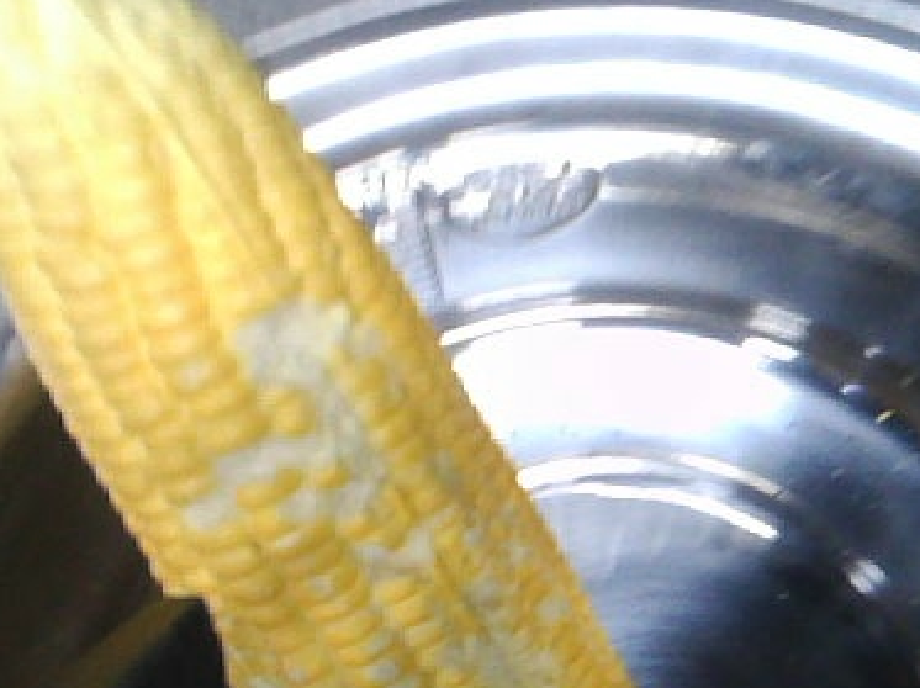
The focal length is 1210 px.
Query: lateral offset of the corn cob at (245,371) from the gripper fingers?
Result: 36 millimetres left.
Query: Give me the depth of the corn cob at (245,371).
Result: 123 millimetres.
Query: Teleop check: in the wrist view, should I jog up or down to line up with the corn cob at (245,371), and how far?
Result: 26 millimetres up.
